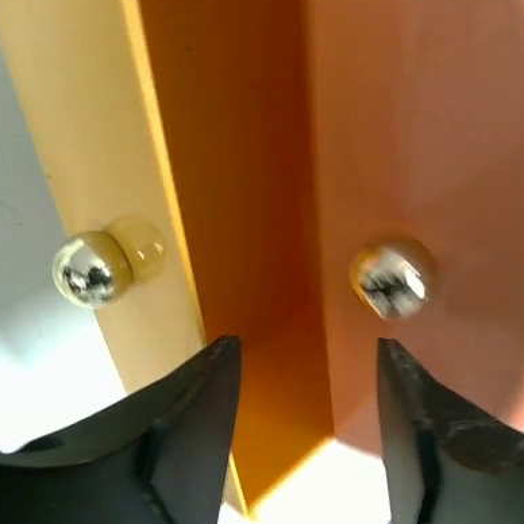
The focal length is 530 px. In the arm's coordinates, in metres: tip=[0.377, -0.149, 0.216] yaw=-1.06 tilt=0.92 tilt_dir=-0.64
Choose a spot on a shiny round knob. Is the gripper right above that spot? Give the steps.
Shiny round knob: at (91, 264)
Spot straight below the gripper: (4, 186)
Gap right in the picture ≈ -0.027 m, after correcting for the viewing angle (in raw pixels, the point is right of the landing spot)
Gap up in the picture ≈ 0.017 m, after correcting for the viewing angle (in raw pixels, the point is below the landing spot)
Picture right, in the arm's axes = (cos(yaw), sin(yaw)) = (cos(-1.06), sin(-1.06)) = (0.489, -0.872)
Picture up, in the arm's axes = (-sin(yaw), cos(yaw)) = (0.872, 0.489)
Move = gap right × picture right + gap up × picture up = -0.027 × (0.489, -0.872) + 0.017 × (0.872, 0.489) = (0.002, 0.032) m
New position = tip + move = (0.377, -0.149) + (0.002, 0.032) = (0.379, -0.117) m
Distance to move = √(0.002² + 0.032²) = 0.032 m
Lined up (within 0.02 m)? 0.032 ≥ 0.02, so no
